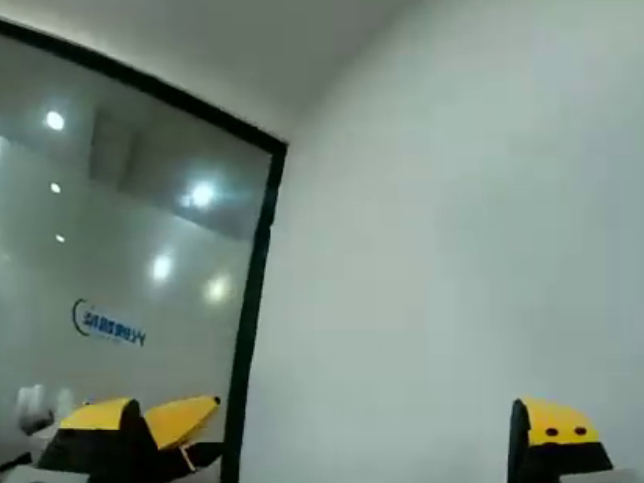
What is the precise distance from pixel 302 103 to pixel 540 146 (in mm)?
1212

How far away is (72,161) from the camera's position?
88.6 centimetres

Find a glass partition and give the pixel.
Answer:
(67,255)

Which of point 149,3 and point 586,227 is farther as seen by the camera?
point 149,3

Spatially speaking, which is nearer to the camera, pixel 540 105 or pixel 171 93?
pixel 540 105

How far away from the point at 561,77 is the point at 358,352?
676mm

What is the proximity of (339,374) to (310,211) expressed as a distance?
0.55m

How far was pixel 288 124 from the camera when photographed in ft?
4.97

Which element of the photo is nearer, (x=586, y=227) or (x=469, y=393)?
(x=586, y=227)

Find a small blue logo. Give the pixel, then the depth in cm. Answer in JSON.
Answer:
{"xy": [111, 325], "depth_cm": 79.9}

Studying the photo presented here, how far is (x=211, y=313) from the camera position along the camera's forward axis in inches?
40.25

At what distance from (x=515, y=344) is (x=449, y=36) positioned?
0.86 meters

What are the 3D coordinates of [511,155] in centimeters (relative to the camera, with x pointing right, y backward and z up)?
(33.3, -50.1, 15.5)

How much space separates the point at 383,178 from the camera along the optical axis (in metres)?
0.80

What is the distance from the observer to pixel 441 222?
590 mm

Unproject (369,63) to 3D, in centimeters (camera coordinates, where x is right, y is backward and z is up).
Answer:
(18.4, -116.1, 70.5)

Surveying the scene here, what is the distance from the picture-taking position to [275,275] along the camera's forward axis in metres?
1.07

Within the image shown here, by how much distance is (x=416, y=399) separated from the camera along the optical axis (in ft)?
1.56

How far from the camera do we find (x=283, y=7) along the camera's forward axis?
1.08 metres
